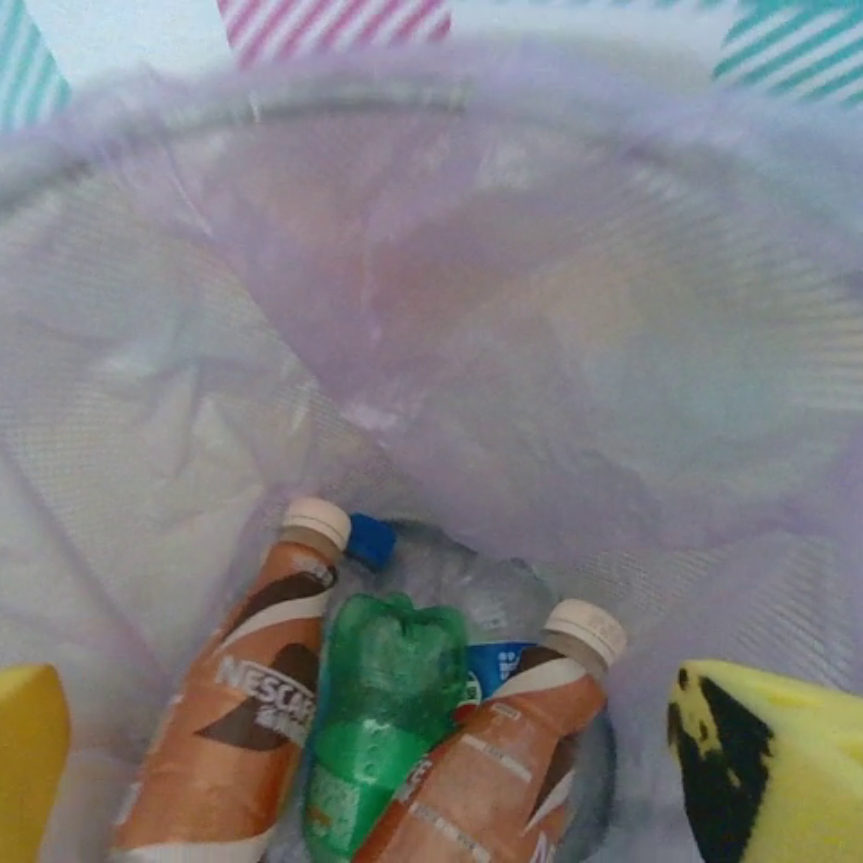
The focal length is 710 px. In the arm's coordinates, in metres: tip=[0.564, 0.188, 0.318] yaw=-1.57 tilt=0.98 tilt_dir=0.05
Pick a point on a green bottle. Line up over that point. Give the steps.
Green bottle: at (382, 702)
Spot straight below the gripper: (408, 785)
Offset right in the picture ≈ -0.010 m
Offset up in the picture ≈ 0.033 m
Picture right, in the arm's axes = (cos(yaw), sin(yaw)) = (cos(-1.57), sin(-1.57)) = (0.001, -1.000)
Picture up, in the arm's axes = (-sin(yaw), cos(yaw)) = (1.000, 0.001)
Move = offset right * picture right + offset up * picture up = -0.010 * (0.001, -1.000) + 0.033 * (1.000, 0.001) = (0.033, 0.010) m
Goal = tip + move = (0.564, 0.188) + (0.033, 0.010) = (0.597, 0.198) m
Distance to move = sqrt(0.033^2 + 0.010^2) = 0.034 m
Lined up before moving (within 0.02 m)? 0.034 >= 0.02, so no
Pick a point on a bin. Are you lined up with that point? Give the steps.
Bin: at (58, 396)
Spot straight below the gripper: (408, 785)
Offset right in the picture ≈ -0.093 m
Offset up in the picture ≈ 0.096 m
Picture right, in the arm's axes = (cos(yaw), sin(yaw)) = (cos(-1.57), sin(-1.57)) = (0.001, -1.000)
Picture up, in the arm's axes = (-sin(yaw), cos(yaw)) = (1.000, 0.001)
Move = offset right * picture right + offset up * picture up = -0.093 * (0.001, -1.000) + 0.096 * (1.000, 0.001) = (0.096, 0.093) m
Goal = tip + move = (0.564, 0.188) + (0.096, 0.093) = (0.660, 0.281) m
Distance to move = sqrt(0.096^2 + 0.093^2) = 0.134 m
Lined up (within 0.02 m)? 0.134 >= 0.02, so no
